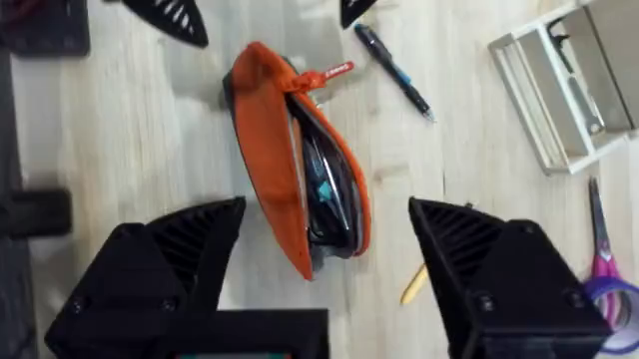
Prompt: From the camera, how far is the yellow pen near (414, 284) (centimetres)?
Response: 43.5

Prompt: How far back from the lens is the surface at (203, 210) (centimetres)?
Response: 16.5

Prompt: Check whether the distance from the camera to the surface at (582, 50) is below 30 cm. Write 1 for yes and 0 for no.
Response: 0

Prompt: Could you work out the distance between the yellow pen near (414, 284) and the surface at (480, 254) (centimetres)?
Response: 31.4

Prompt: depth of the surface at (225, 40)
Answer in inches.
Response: 15.5

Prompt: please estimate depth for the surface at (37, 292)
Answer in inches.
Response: 14.3

